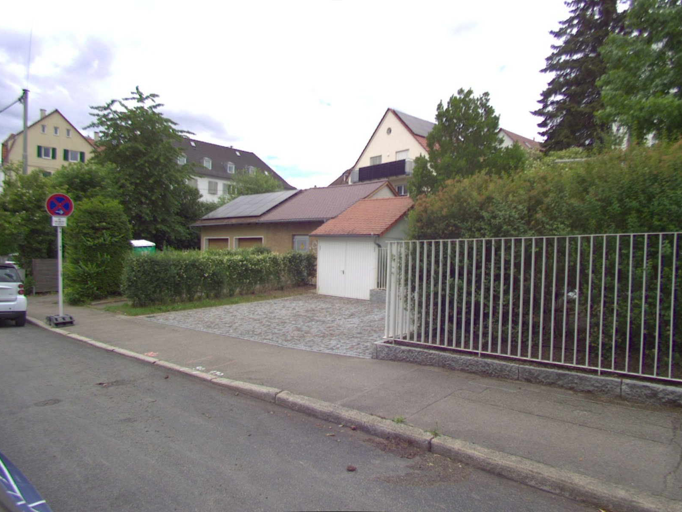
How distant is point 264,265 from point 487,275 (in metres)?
11.6

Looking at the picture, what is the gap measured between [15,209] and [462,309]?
2034cm

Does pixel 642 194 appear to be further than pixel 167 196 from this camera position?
No

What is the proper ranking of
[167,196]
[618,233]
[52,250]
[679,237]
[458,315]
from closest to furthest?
[679,237], [618,233], [458,315], [52,250], [167,196]

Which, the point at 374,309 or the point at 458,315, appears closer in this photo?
the point at 458,315

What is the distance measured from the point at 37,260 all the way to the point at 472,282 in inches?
779

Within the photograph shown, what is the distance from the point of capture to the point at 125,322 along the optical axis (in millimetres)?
10541

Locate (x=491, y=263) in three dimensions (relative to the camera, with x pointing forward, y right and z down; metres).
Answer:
(5.62, 1.98, 0.09)

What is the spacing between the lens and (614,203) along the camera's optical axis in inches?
182

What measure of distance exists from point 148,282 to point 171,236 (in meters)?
17.1

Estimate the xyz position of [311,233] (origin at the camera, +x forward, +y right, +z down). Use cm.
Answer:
(1970, -137, -100)

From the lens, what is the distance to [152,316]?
36.6 feet

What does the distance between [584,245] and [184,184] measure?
99.3 ft

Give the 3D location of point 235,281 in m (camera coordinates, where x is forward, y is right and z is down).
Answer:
(15.61, -3.90, 0.92)

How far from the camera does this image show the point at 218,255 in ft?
49.0

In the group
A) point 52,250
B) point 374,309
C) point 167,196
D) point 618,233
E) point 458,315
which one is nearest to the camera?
point 618,233

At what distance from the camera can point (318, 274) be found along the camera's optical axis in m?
17.2

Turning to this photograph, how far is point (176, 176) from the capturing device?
27.0 meters

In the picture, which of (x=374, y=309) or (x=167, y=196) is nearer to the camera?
(x=374, y=309)

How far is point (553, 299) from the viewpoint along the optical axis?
5.39 metres

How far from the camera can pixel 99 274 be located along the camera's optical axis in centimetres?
1446

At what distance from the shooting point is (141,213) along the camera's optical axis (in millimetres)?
26869

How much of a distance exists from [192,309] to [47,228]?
1046cm
